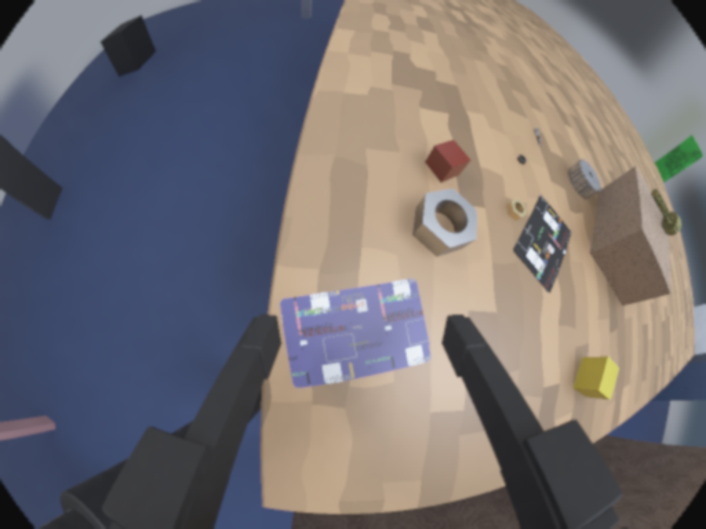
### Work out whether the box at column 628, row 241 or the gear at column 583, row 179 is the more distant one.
The gear

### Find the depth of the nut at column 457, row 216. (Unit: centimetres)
16.8 centimetres

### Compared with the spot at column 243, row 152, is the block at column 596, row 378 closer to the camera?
Yes

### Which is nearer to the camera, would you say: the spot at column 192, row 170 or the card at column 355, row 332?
The card at column 355, row 332

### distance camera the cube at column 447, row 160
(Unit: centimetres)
16.5 centimetres

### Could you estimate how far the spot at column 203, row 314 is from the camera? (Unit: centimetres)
97.4 centimetres

